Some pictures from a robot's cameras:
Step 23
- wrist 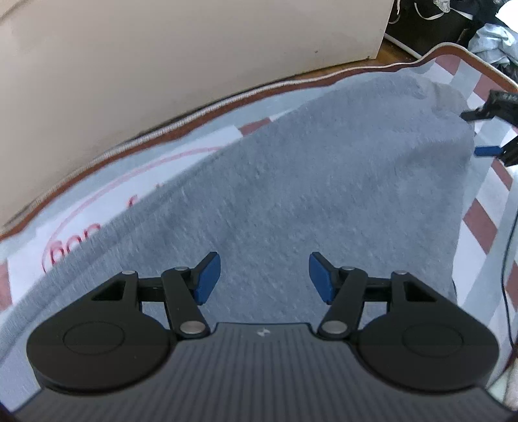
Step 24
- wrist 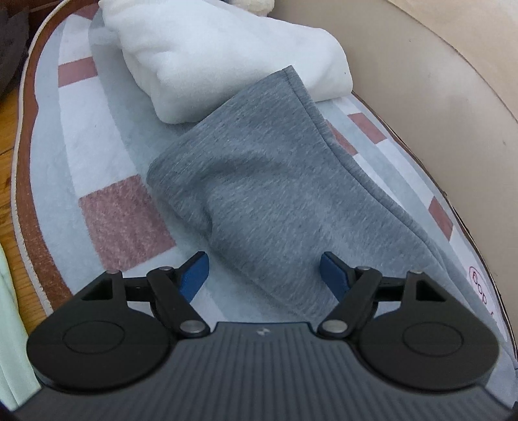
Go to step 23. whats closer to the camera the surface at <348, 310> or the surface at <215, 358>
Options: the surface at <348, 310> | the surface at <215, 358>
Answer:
the surface at <215, 358>
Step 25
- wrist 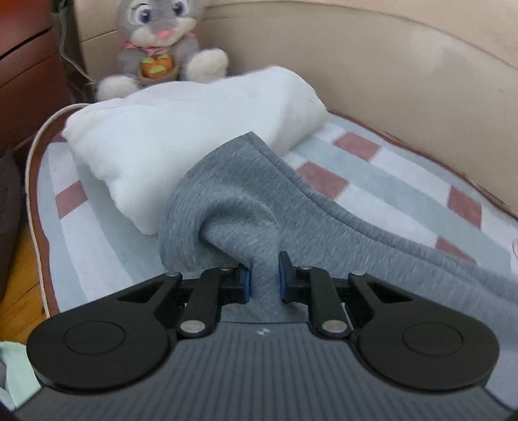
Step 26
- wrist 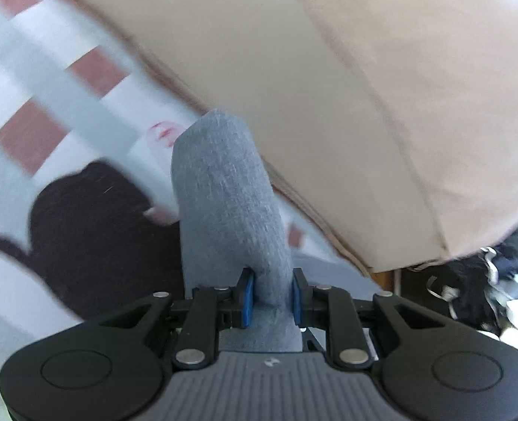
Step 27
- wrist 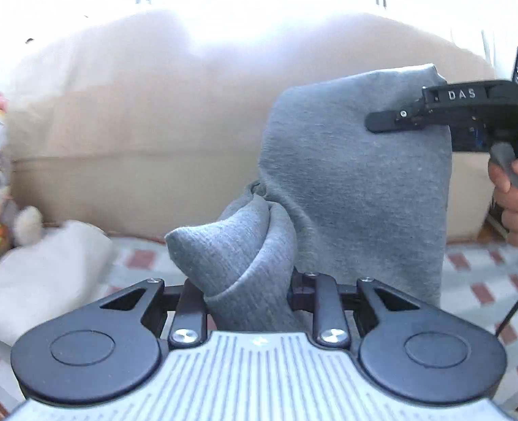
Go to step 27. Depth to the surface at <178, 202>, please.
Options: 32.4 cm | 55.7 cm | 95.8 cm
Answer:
55.7 cm
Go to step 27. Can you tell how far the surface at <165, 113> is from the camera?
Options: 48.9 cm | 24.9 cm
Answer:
48.9 cm
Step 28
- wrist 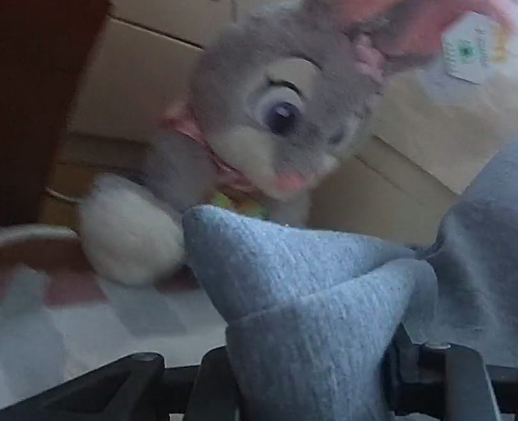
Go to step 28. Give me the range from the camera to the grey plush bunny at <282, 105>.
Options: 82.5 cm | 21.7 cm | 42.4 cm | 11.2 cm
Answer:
42.4 cm
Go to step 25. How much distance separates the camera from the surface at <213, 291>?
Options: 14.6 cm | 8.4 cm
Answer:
8.4 cm
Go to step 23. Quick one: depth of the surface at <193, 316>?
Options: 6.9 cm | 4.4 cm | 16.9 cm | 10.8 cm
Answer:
6.9 cm
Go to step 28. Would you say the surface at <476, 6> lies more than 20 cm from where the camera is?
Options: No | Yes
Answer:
Yes
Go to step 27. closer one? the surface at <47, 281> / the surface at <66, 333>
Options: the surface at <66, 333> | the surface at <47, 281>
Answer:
the surface at <66, 333>
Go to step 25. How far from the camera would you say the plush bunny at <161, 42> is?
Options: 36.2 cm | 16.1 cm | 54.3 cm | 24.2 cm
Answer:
36.2 cm
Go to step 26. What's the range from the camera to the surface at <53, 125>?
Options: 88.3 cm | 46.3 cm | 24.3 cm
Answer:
24.3 cm
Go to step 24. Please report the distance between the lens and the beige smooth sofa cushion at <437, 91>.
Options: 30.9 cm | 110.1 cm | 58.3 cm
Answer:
30.9 cm
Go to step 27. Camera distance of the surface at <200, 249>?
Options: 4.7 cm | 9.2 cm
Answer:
9.2 cm
